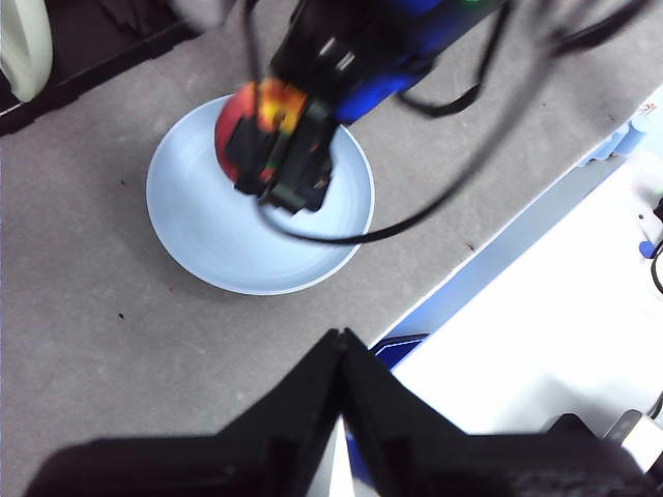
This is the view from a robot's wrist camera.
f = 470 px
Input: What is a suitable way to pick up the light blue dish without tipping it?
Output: Grip its rim and keep it level.
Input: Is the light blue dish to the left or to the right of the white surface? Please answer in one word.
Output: Left
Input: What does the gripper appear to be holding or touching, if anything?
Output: A round red and yellow object.
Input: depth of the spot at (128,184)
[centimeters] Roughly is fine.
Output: 43cm.
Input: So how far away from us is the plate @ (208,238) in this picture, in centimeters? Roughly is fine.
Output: 41cm.
